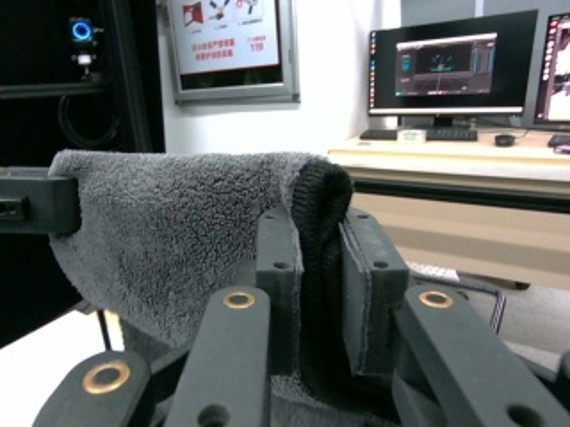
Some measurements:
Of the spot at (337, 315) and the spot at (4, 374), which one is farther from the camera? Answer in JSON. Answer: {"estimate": "spot at (4, 374)"}
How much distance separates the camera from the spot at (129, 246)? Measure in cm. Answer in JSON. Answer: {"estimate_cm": 15.2}
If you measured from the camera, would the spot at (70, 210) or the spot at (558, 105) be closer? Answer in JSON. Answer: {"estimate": "spot at (70, 210)"}
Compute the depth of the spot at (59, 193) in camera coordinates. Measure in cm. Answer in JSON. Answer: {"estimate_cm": 16.1}
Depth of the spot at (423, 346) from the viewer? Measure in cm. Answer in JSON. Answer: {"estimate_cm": 6.2}
